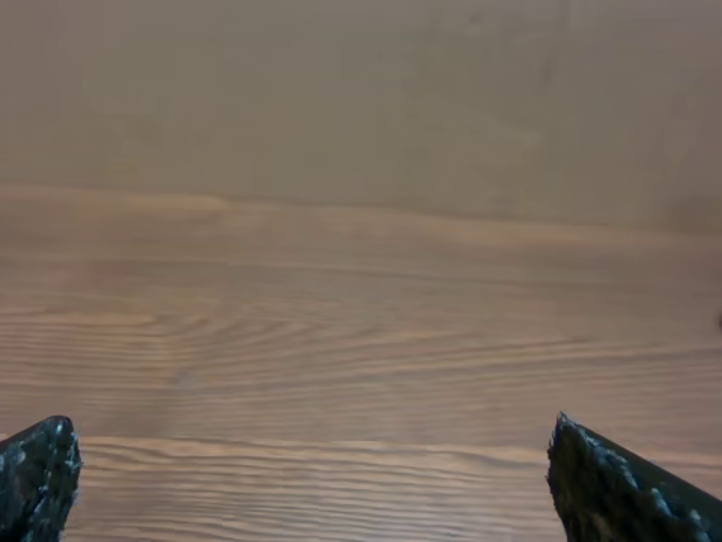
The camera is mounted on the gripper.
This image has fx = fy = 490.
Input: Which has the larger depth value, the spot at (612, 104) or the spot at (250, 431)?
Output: the spot at (612, 104)
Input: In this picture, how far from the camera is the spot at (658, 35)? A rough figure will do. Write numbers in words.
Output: five hundred seventy-seven millimetres
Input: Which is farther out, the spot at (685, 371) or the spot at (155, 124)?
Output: the spot at (155, 124)
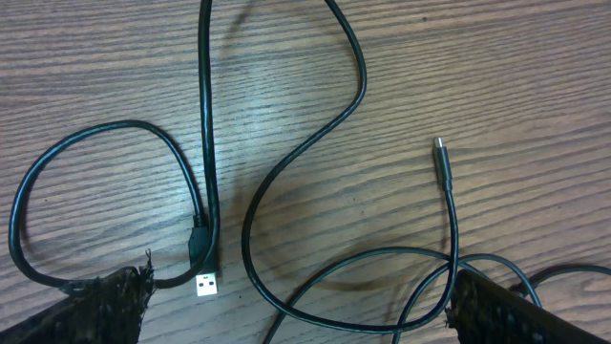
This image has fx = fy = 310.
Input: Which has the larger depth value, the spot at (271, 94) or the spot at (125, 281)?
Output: the spot at (271, 94)
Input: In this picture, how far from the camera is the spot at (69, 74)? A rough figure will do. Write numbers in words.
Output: one hundred eighty-three millimetres
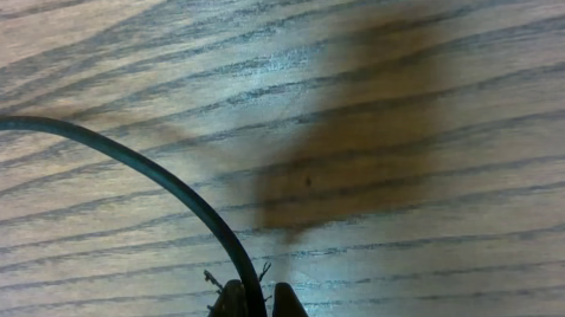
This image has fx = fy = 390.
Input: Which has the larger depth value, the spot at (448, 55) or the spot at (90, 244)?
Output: the spot at (90, 244)
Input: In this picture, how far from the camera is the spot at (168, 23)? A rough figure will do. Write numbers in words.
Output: ninety-eight millimetres
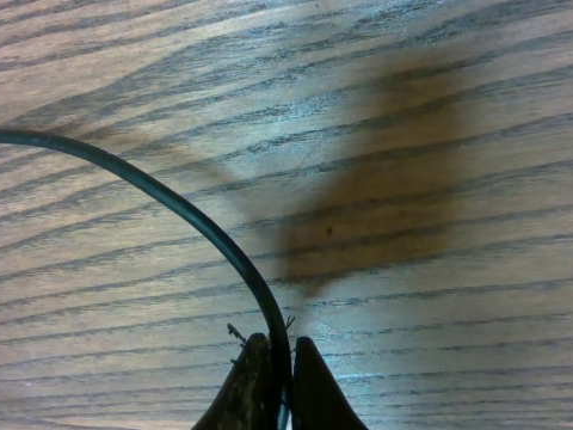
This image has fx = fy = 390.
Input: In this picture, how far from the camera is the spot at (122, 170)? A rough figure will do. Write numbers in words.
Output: one hundred nine millimetres
